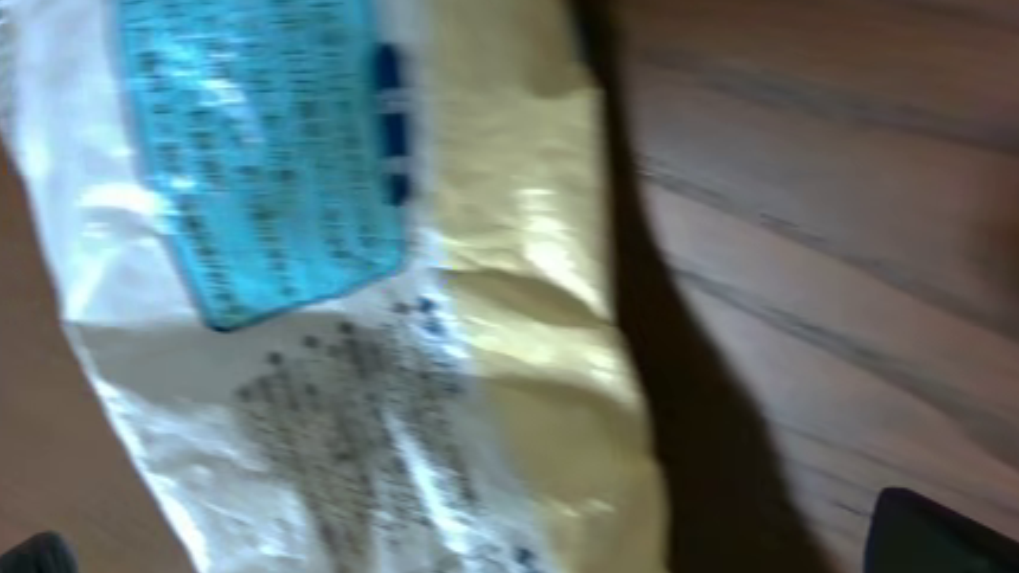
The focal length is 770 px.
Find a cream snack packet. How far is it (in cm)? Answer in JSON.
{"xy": [292, 93], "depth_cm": 10.5}
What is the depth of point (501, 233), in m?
0.113
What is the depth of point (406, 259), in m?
0.113
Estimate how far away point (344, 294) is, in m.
0.116
